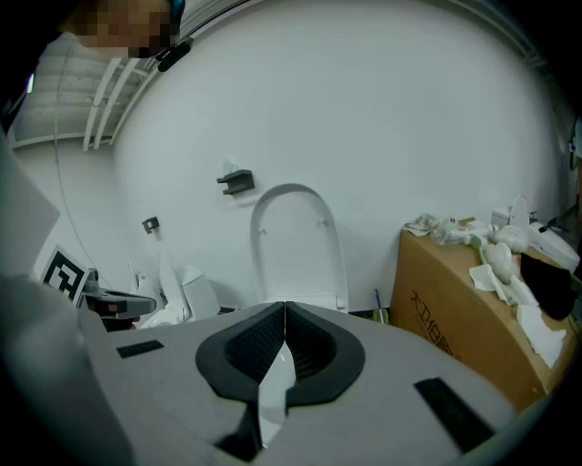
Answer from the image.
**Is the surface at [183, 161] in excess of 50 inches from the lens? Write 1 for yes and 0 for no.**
0

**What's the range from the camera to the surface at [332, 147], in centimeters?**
54.7

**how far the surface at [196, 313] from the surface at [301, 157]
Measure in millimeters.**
1033

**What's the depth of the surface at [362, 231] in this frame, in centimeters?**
64.4

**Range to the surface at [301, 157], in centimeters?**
59.2

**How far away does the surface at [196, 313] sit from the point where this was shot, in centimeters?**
66.4

